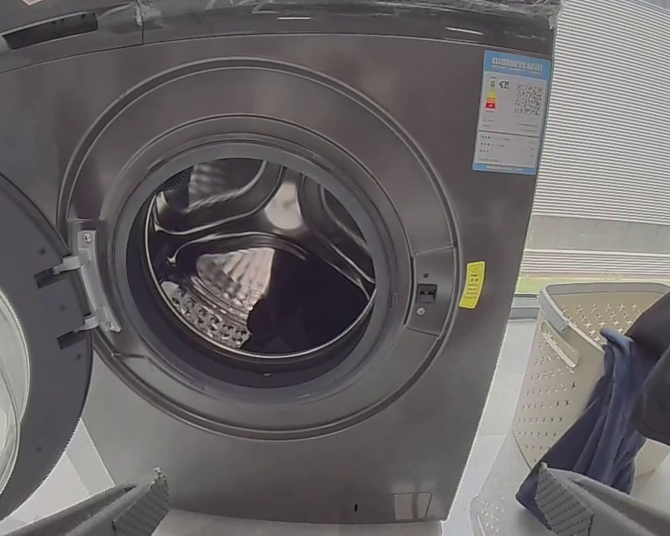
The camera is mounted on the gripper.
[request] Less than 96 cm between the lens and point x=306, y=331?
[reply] Yes
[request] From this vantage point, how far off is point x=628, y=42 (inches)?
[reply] 37.3 in or so.
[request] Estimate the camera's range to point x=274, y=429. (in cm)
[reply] I'd estimate 50.4 cm.
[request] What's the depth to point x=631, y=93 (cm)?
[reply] Close to 101.2 cm.
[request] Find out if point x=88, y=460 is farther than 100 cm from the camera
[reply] No
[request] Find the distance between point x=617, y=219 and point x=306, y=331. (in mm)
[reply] ~1215 mm
